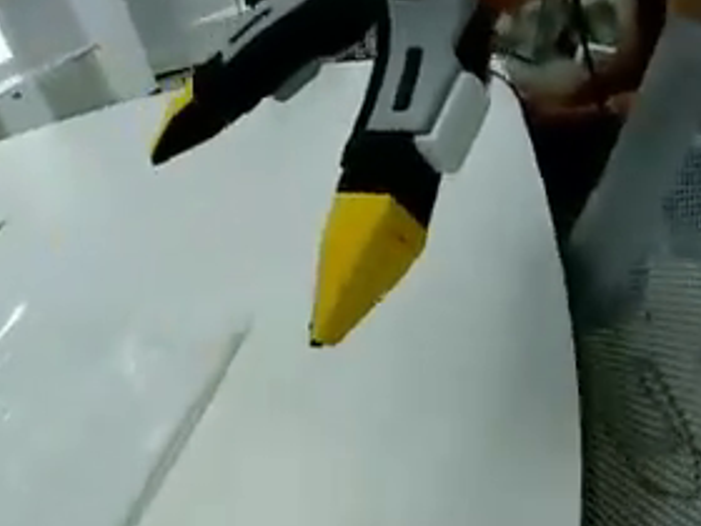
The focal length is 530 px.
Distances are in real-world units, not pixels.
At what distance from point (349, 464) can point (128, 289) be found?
0.228m

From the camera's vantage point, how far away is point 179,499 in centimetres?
21.0

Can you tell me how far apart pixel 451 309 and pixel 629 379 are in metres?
0.108

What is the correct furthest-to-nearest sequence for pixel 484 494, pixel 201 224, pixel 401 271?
pixel 201 224 → pixel 484 494 → pixel 401 271

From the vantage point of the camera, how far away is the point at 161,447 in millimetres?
237

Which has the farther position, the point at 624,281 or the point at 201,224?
the point at 201,224

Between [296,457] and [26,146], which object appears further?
[26,146]

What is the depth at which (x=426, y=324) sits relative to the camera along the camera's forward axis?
0.290 metres

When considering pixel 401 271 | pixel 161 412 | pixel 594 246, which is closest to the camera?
pixel 401 271

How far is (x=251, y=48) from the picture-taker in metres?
0.222

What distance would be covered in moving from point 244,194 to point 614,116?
686mm

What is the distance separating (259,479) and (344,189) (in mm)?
133

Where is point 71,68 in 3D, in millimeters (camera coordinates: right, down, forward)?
(-2045, -1656, 3604)

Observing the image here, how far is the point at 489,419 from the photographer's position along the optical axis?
231 millimetres

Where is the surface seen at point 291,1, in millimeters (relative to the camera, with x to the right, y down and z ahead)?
(-18, -117, 215)

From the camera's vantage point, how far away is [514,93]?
0.614 metres

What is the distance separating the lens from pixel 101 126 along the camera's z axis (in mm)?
835

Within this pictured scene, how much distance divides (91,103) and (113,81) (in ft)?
1.094

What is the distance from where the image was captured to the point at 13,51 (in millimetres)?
4052

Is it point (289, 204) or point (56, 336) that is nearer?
point (56, 336)

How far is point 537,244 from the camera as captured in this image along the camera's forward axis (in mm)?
342

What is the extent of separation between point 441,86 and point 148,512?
0.684 ft

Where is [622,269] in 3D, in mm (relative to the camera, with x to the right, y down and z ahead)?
(162, -5, 284)
